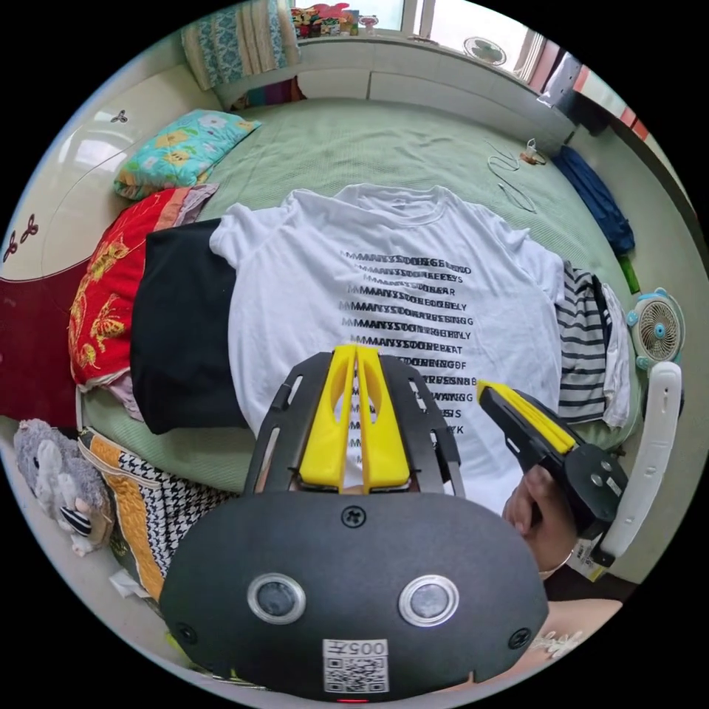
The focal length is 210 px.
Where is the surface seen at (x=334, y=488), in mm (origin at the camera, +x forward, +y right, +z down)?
(61, -8, 43)

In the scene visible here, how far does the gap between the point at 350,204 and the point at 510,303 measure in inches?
16.13

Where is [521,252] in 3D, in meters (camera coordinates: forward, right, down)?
(0.372, 0.397, -0.258)

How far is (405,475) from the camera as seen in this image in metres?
0.063

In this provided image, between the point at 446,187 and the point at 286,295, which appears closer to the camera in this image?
the point at 286,295

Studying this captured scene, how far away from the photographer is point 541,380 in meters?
0.322

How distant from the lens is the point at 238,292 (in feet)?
0.880

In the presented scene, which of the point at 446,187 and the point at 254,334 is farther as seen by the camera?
the point at 446,187

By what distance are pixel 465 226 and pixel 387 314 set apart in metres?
0.322

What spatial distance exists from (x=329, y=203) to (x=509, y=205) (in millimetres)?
572

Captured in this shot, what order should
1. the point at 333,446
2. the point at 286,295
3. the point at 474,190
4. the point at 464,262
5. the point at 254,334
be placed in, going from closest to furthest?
the point at 333,446
the point at 254,334
the point at 286,295
the point at 464,262
the point at 474,190

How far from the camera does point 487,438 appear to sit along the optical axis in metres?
0.326

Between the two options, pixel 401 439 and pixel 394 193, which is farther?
pixel 394 193

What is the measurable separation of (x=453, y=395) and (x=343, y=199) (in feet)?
1.520

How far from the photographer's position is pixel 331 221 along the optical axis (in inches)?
15.04

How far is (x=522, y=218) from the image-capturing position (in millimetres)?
427

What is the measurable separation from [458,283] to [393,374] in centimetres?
36.4

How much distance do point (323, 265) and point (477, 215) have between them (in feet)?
1.360

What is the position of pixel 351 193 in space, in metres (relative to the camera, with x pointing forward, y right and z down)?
(0.384, -0.013, -0.375)

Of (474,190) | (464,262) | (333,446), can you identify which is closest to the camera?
(333,446)

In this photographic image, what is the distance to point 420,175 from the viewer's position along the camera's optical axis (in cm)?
43.9

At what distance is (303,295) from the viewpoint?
1.079 ft

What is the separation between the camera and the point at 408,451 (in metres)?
0.070
